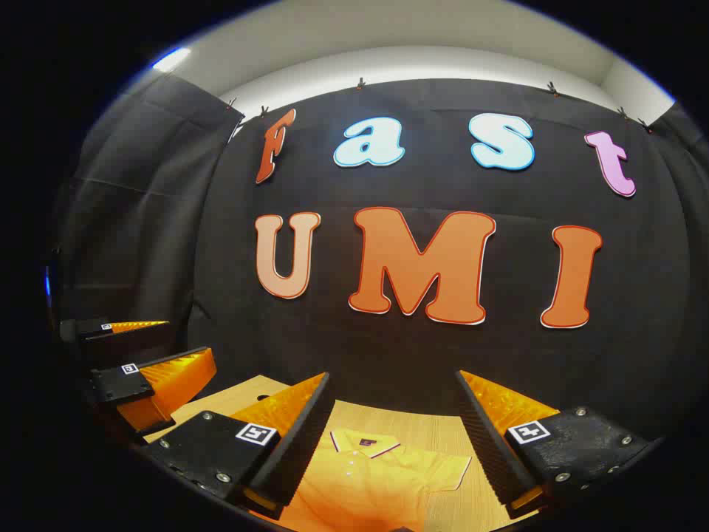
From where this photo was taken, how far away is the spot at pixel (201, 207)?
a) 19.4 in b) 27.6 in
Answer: b
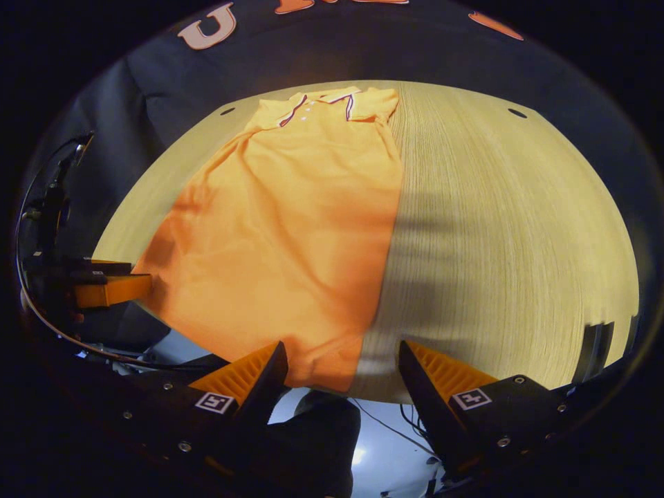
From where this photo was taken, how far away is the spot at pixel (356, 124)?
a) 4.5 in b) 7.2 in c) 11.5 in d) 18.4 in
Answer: c
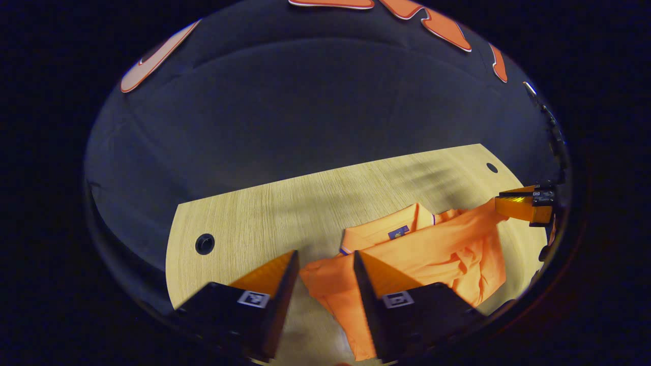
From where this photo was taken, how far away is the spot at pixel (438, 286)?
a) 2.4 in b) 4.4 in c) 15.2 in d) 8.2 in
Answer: a
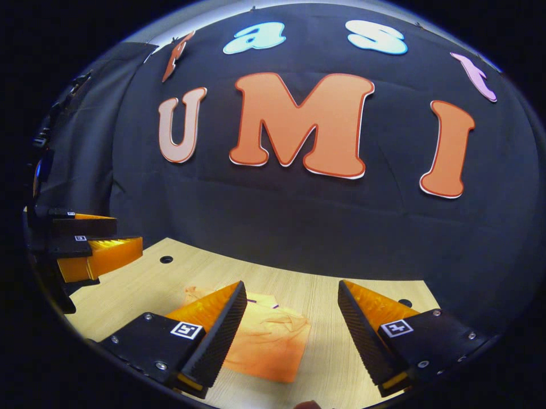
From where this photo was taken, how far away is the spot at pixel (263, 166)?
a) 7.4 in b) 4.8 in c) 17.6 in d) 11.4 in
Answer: c
